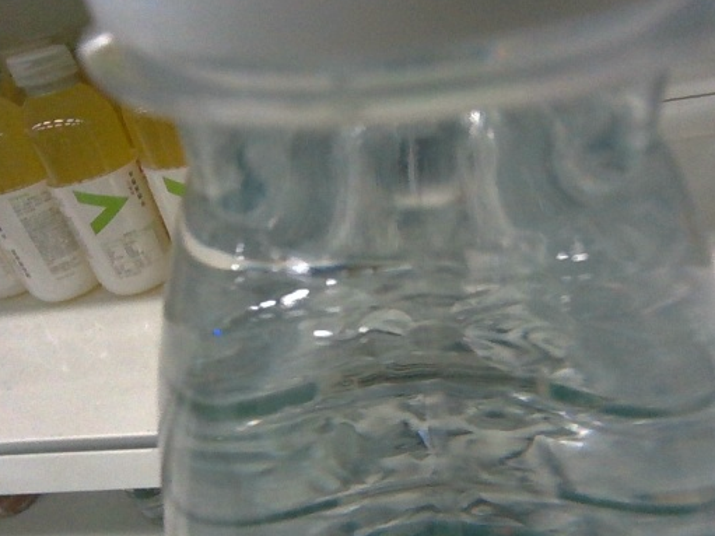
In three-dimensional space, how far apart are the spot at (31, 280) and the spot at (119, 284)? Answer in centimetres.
Approximately 7.3 cm.
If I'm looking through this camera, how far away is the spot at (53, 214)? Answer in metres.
0.422 m, roughly.
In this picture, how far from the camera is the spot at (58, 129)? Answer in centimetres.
38.2 cm.
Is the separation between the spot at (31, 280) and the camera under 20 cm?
No.
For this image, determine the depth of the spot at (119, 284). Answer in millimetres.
439 mm or so.
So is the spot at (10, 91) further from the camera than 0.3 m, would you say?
Yes.
